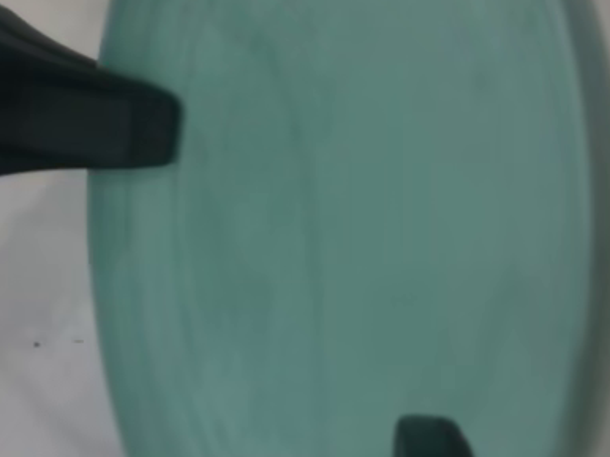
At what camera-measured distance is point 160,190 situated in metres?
0.315

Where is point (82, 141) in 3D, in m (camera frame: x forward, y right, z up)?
(0.301, -0.070, 0.028)

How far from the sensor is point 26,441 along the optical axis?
0.446 meters

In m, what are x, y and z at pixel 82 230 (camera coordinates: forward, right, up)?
(0.478, -0.112, -0.001)

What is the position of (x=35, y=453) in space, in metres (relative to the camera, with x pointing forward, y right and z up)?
(0.439, -0.125, -0.105)

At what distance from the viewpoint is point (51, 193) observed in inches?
19.89

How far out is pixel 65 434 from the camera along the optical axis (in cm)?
43.2

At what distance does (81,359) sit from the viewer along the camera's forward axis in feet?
1.456

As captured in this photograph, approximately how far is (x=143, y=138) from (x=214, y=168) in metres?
0.027

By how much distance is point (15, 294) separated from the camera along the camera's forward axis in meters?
0.493

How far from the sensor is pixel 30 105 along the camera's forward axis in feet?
0.969

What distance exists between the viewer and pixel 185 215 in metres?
0.307

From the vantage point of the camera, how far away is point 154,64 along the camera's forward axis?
0.307 m

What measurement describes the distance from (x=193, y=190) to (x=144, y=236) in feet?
0.093
